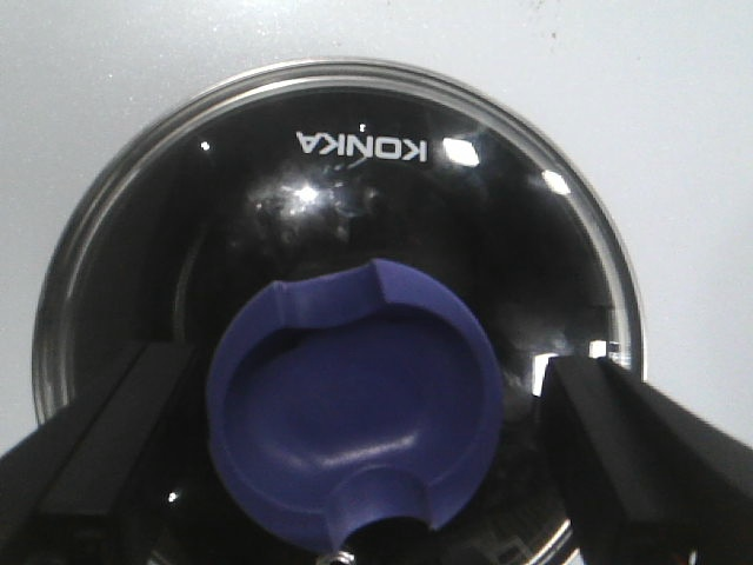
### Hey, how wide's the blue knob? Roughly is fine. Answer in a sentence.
The real-world width of the blue knob is close to 2 inches.

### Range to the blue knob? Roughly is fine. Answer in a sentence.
The camera sees the blue knob at a depth of 5 inches.

